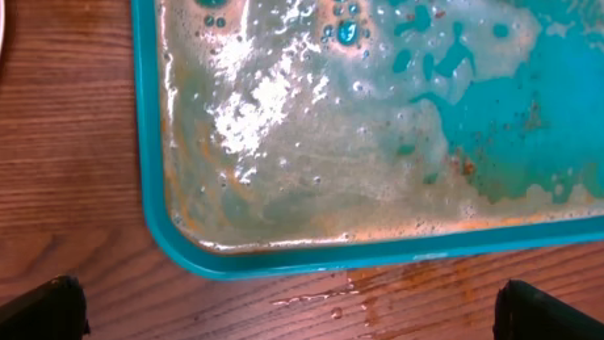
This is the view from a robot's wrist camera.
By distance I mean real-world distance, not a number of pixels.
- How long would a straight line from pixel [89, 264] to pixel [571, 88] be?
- Best guess: 326 mm.
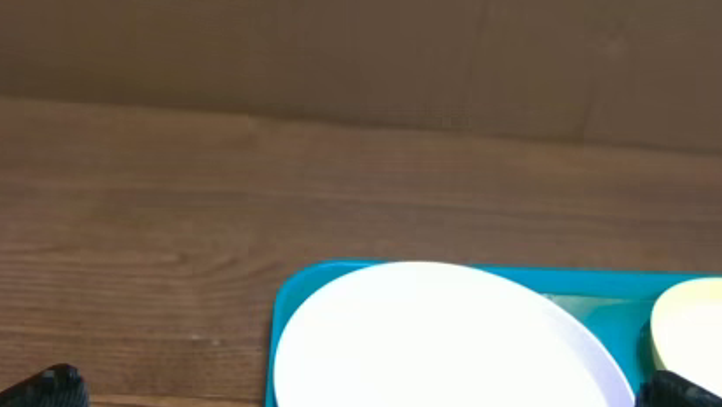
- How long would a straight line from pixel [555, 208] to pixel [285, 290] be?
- Best guess: 274 mm.
